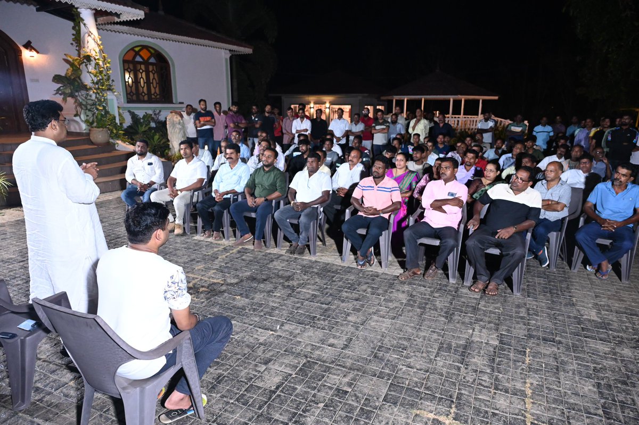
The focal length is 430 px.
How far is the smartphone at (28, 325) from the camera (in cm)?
278.9
